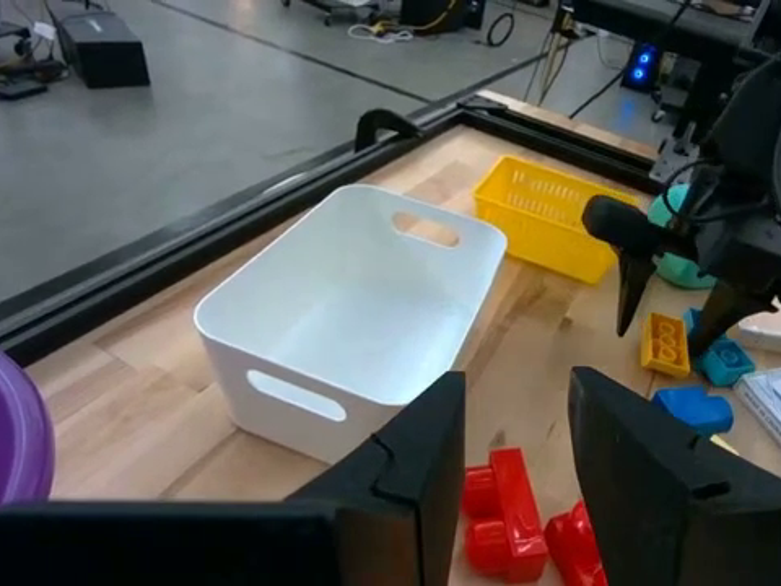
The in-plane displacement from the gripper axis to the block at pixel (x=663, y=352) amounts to 14.4cm to the right and 13.0cm down.
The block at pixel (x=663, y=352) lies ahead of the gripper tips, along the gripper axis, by 28.7cm.
